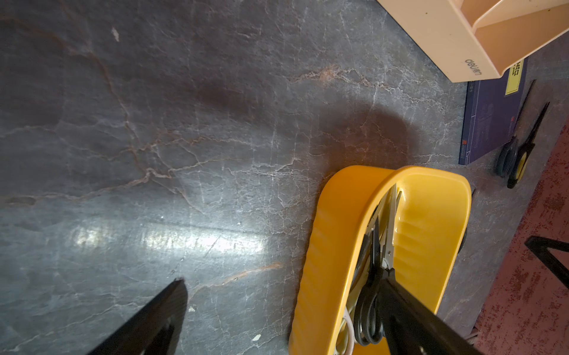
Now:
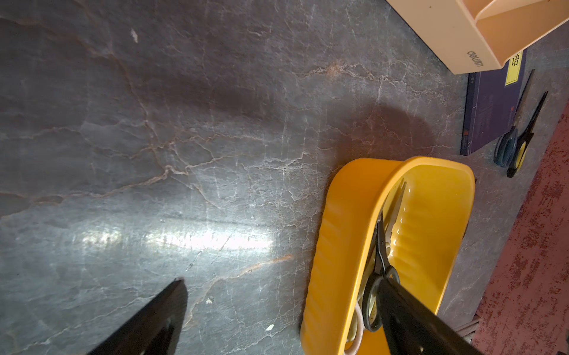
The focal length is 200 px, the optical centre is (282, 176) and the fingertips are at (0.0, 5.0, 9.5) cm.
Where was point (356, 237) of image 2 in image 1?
[345, 246]
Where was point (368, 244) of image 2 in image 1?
[356, 255]
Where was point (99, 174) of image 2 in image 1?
[75, 176]
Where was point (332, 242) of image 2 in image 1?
[321, 251]
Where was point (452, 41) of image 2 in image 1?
[450, 48]
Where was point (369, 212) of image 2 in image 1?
[359, 220]
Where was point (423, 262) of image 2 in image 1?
[419, 272]
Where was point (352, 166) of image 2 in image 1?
[343, 173]
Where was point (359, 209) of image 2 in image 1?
[349, 218]
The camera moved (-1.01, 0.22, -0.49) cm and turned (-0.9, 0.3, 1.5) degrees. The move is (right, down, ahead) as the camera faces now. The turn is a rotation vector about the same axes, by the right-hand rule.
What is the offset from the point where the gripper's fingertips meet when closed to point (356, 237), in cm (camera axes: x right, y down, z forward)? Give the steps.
Same point in image 1: (345, 246)
Lens distortion: small
Without the rotation = (345, 246) rotated by (0.9, -0.3, -1.5) degrees = (345, 241)
Shift in x = 345 - 356 = -11 px
Pixels from centre = 345 - 282 = 63 px
Depth = (focal length * move right - pixels from centre * move ahead) / shift = (200 * (-1.01) - 63 * (-0.49)) / (-11) = (-202 - (-30.87)) / (-11) = -171.13 / (-11) = 15.6 cm
Right of the camera ~ 5.7 cm
Down from the camera ~ 4.5 cm
Offset = (right, down, depth) - fingertips = (5.7, 4.5, 15.6) - (0.0, 5.0, 9.5) = (5.7, -0.5, 6.1) cm
Between the fingers? no
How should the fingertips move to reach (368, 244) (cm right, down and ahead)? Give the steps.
Same point in image 1: (356, 255)
Lens distortion: small
Without the rotation = (356, 255) rotated by (0.9, -0.3, -1.5) degrees = (356, 249)
Shift in x = 356 - 368 = -12 px
Pixels from centre = 356 - 282 = 74 px
Depth = (focal length * move right - pixels from centre * move ahead) / shift = (200 * (-1.01) - 74 * (-0.49)) / (-12) = (-202 - (-36.26)) / (-12) = -165.74 / (-12) = 13.8 cm
Right of the camera ~ 6.0 cm
Down from the camera ~ 4.4 cm
Offset = (right, down, depth) - fingertips = (6.0, 4.4, 13.8) - (0.0, 5.0, 9.5) = (6.0, -0.6, 4.3) cm
Between the fingers? no
